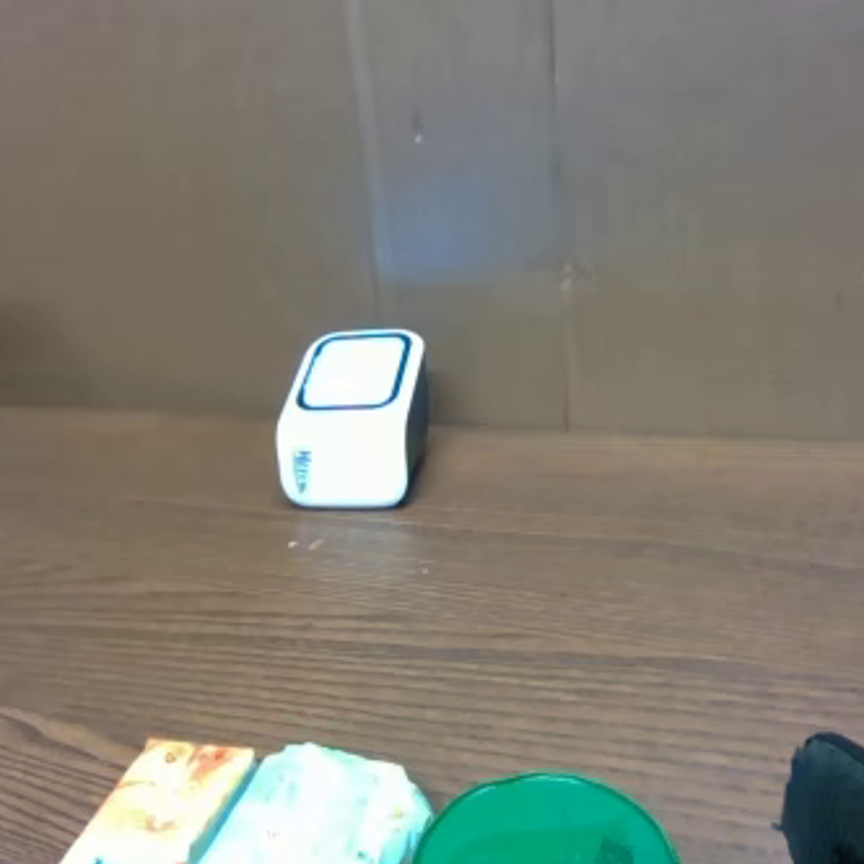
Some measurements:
how much the gripper must go left-right, up-down and front-back for touching the green can, in centimeters?
Answer: 3.9 centimeters right, 10.2 centimeters down and 7.5 centimeters forward.
